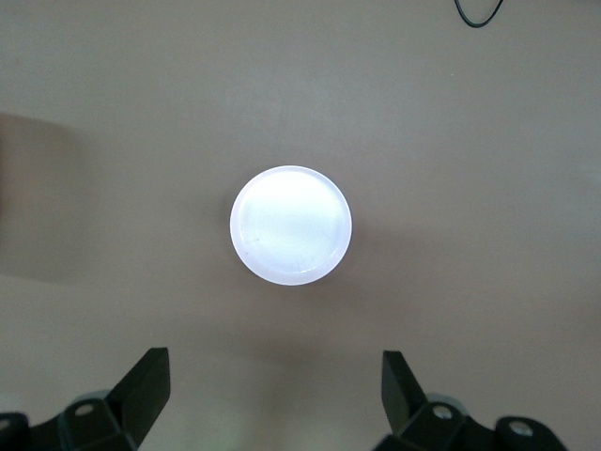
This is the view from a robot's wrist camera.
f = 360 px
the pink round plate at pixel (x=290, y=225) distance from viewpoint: 56.3 centimetres
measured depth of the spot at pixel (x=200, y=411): 63.0 centimetres
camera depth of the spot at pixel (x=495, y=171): 54.3 centimetres
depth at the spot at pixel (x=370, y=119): 53.5 centimetres
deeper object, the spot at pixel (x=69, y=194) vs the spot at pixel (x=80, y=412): The spot at pixel (x=69, y=194)
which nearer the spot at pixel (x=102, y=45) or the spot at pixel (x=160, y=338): The spot at pixel (x=102, y=45)
